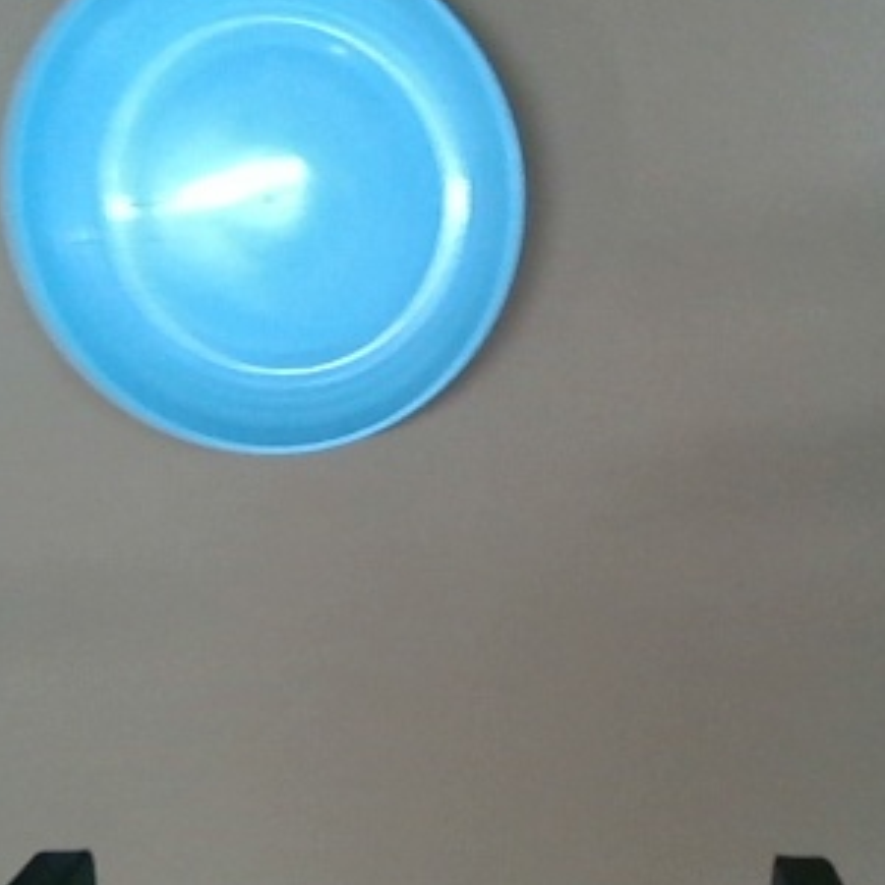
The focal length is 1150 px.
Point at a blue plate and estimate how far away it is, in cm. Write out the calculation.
Position in the image: (264, 151)
Endpoints: (4, 187), (523, 187)
Size in the image = 523 − 4 = 519 px
Physical size ≈ 20.0 cm
Depth = focal length × physical size / size in the image = 1150 × 20.0 / 519 = 44.3 cm
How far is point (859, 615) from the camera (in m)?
0.505
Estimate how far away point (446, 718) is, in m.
0.519
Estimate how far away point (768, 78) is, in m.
0.450
